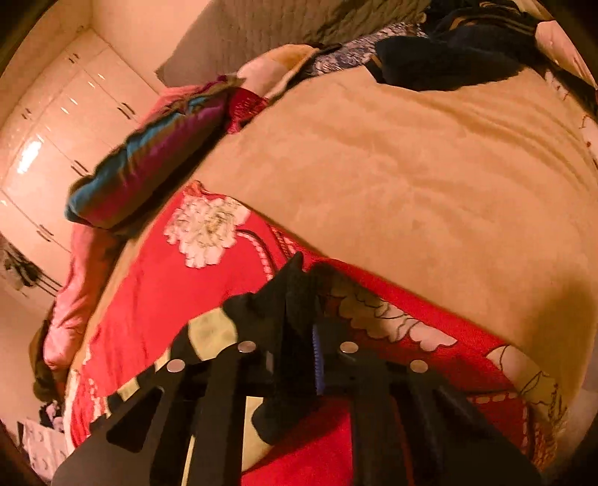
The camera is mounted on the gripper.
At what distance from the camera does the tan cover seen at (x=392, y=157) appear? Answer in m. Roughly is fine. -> 0.17 metres
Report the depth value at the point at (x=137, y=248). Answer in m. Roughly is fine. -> 0.50 metres
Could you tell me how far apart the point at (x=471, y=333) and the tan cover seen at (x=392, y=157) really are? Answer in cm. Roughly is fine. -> 15 centimetres
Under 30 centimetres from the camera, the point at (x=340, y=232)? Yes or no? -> yes
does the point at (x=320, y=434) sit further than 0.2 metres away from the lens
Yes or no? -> no
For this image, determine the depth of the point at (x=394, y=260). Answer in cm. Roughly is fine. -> 13 centimetres
